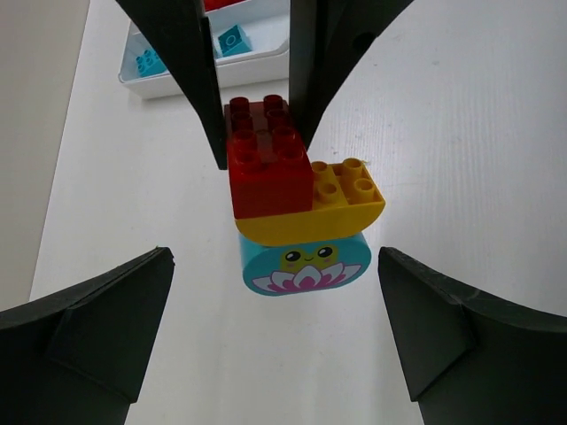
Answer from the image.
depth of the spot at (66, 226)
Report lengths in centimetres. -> 53cm
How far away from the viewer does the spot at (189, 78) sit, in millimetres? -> 114mm
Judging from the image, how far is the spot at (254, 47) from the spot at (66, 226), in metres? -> 0.39m
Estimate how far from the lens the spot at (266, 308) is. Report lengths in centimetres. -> 37cm
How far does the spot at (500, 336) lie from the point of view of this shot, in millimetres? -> 65mm
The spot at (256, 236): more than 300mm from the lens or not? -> no
